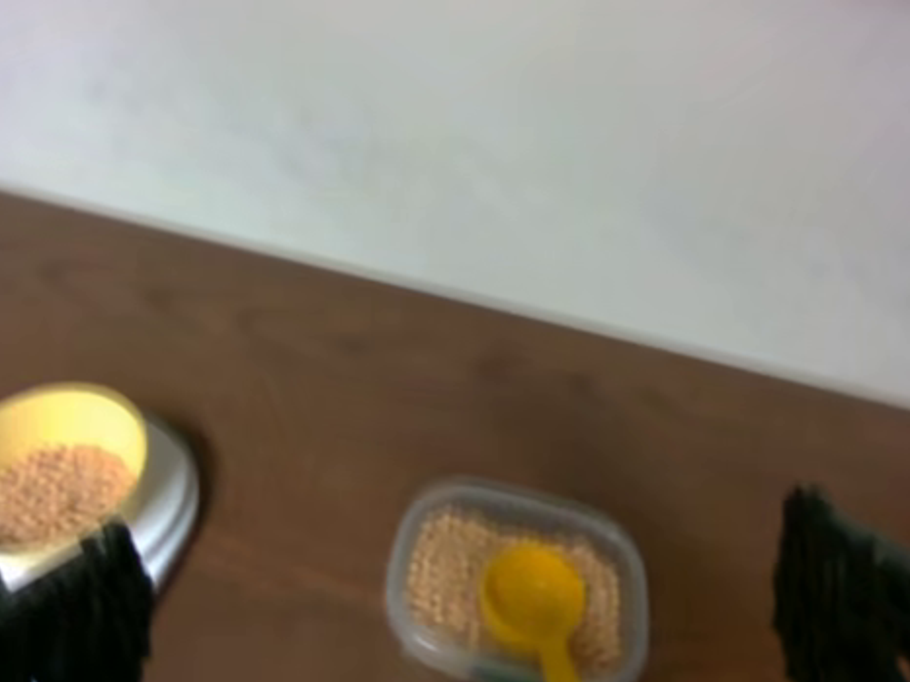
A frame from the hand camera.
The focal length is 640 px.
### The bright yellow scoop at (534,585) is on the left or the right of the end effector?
Right

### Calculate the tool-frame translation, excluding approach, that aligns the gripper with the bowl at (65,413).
0.259 m left and 0.147 m down

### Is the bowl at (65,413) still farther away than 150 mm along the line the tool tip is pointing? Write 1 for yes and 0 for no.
1

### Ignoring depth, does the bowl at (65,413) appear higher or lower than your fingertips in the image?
Higher

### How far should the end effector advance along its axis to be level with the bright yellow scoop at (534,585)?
0.229 m

